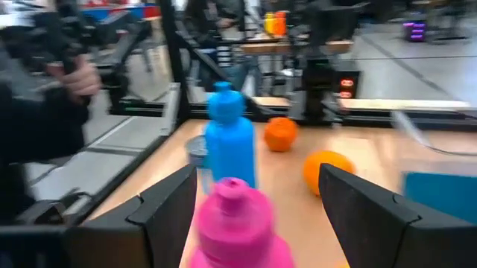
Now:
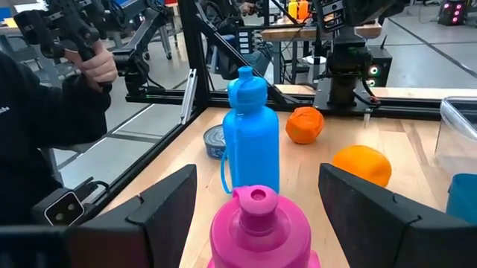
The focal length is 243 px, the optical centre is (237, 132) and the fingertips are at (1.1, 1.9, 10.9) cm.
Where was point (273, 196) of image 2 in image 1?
[245, 186]
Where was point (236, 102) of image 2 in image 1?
[216, 113]
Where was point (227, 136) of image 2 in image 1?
[209, 146]
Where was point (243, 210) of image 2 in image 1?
[220, 197]
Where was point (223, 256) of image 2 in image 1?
[207, 234]
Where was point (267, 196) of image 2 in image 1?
[240, 186]
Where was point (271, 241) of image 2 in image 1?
[243, 221]
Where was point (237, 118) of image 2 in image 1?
[217, 128]
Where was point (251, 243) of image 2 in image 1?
[227, 222]
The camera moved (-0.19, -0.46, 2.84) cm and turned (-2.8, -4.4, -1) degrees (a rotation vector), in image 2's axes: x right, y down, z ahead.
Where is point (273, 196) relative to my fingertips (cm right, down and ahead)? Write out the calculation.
Same point in image 1: (245, 186)
Lens distortion: small
Corrected for the turn = (245, 186) rotated by (2.8, 4.4, 1) degrees = (263, 174)
Shift in y = 174 - 196 = -22 px
Pixels from centre = 174 - 132 = 42 px
Depth = (focal length * move down - pixels from centre * move ahead) / shift = (243 * (-0.46) - 42 * 2.84) / (-22) = (-111.78 - 119.28) / (-22) = -231.06 / (-22) = 10.5 cm
Right of the camera = (x - centre x) * depth / focal length = (273 - 237) * 10.5 / 243 = 1.6 cm
Down from the camera = (y - centre y) * depth / focal length = (196 - 132) * 10.5 / 243 = 2.8 cm
Offset = (right, down, depth) - fingertips = (1.6, 2.8, 10.5) - (1.1, 1.9, 10.9) = (0.5, 0.9, -0.4) cm
If I closed now, would that point be between the fingertips? yes
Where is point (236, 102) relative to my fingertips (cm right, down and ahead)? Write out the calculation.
Same point in image 1: (216, 113)
Lens distortion: small
Corrected for the turn = (216, 113) rotated by (2.8, 4.4, 1) degrees = (235, 101)
Shift in x = 235 - 236 = -1 px, too small to triangulate
Depth ≈ 27.8 cm
Right of the camera = (x - centre x) * depth / focal length = (236 - 237) * 27.8 / 243 = -0.1 cm
Down from the camera = (y - centre y) * depth / focal length = (102 - 132) * 27.8 / 243 = -3.4 cm
Offset = (right, down, depth) - fingertips = (-0.1, -3.4, 27.8) - (1.1, 1.9, 10.9) = (-1.2, -5.3, 16.9) cm
If I closed now, would that point be between the fingertips? no
